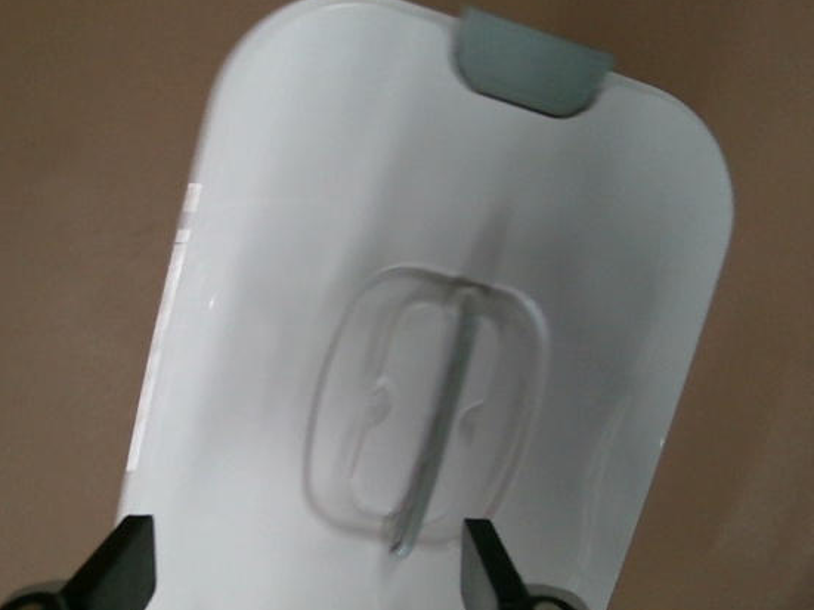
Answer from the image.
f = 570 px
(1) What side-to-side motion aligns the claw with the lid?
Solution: Measured left/right from the fingertips, the lid sits 5.2 centimetres to the right.
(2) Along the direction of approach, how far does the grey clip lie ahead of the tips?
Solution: The grey clip lies ahead of the gripper tips, along the gripper axis, by 10.0 centimetres.
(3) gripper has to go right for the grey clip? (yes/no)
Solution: yes
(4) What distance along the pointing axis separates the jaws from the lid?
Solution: Ignoring sideways offset, the lid is ahead of the fingertips along the gripper's pointing direction by 10.5 centimetres.
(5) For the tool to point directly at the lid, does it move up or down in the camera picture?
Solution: In my own camera frame, to point at the lid I have to go up.
